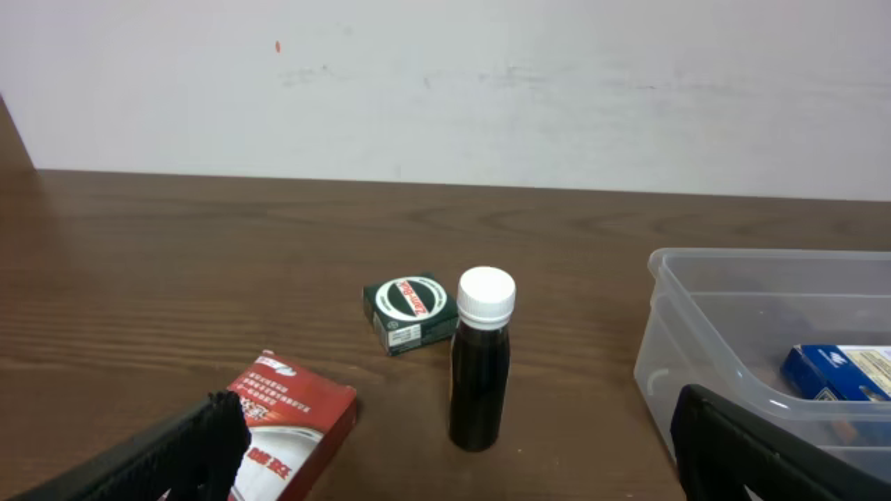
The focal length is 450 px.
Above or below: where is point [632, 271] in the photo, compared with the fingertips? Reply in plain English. Point [632, 271] appears above the fingertips in the photo.
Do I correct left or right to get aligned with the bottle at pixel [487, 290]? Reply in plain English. Going by the photo, right.
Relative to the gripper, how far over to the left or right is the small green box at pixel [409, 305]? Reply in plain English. About 30 millimeters left, I think.
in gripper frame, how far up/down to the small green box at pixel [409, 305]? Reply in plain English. The gripper should go 120 millimeters down.
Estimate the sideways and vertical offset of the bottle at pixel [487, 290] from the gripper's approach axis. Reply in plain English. Move 20 millimeters right and 46 millimeters down.
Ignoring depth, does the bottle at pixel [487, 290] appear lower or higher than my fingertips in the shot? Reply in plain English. In the shot, the bottle at pixel [487, 290] appears higher than the fingertips.
